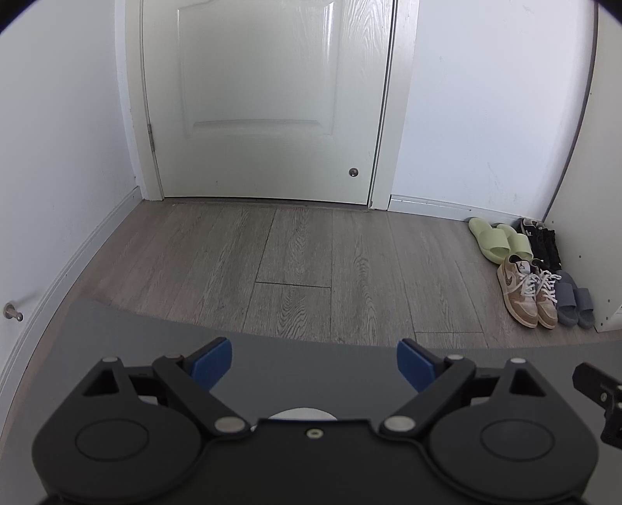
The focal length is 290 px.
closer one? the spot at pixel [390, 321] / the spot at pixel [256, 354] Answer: The spot at pixel [256, 354]
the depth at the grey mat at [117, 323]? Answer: 57.6 cm
